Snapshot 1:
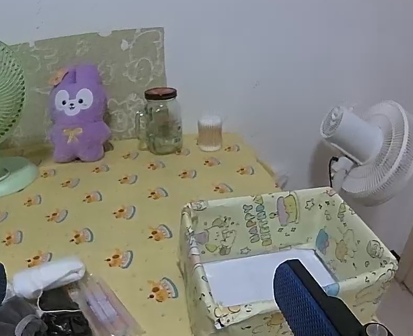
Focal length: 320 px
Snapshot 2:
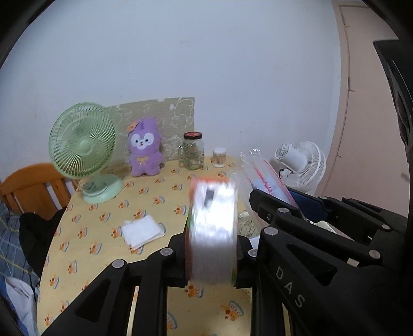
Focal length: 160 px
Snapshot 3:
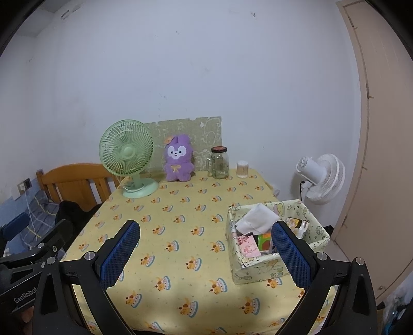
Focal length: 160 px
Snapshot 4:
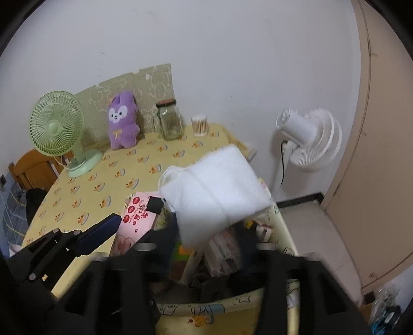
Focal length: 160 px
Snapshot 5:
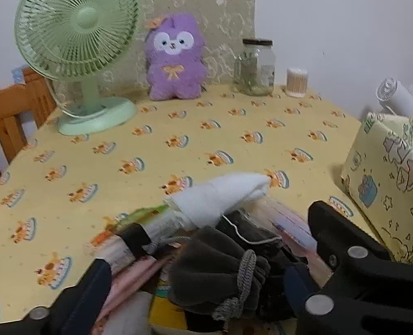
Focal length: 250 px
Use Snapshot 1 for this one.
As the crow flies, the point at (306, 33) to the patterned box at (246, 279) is 69.7 cm.
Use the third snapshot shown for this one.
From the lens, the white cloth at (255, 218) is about 34.3 cm away.
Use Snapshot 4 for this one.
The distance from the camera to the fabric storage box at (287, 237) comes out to 14.5 cm.
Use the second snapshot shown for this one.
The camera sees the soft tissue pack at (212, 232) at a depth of 7.2 cm.
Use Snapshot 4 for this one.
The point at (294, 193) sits 103.6 cm from the camera.
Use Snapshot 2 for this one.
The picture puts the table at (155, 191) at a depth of 51.4 cm.
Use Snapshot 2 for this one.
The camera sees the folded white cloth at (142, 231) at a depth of 33.8 cm.
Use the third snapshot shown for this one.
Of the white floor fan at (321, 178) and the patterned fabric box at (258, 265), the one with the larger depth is the white floor fan.
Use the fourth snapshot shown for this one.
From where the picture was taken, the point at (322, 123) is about 47.4 cm away.
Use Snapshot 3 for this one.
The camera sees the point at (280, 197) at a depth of 93.6 cm.
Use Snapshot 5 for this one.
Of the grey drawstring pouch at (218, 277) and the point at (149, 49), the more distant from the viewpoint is the point at (149, 49).
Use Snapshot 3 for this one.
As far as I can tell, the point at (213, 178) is 75.9 cm from the camera.
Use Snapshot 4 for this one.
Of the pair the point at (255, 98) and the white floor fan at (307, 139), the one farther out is the point at (255, 98).
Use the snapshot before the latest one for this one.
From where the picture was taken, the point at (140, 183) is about 38.9 cm away.
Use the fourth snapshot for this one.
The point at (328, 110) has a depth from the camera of 62.7 cm.
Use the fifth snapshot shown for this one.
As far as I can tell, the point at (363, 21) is 61.0 cm from the camera.
